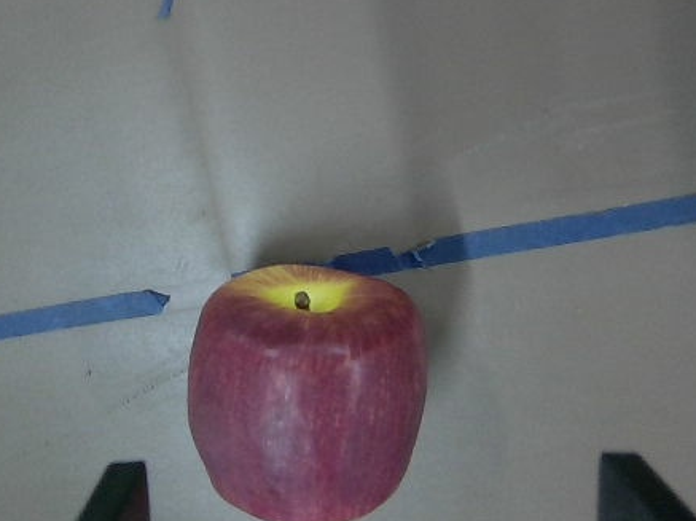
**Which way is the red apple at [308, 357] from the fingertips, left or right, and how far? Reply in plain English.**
Around 1.4 cm left.

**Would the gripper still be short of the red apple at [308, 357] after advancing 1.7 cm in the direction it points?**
Yes.

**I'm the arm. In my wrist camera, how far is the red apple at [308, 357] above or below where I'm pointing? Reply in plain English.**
Should be 1.3 cm up.

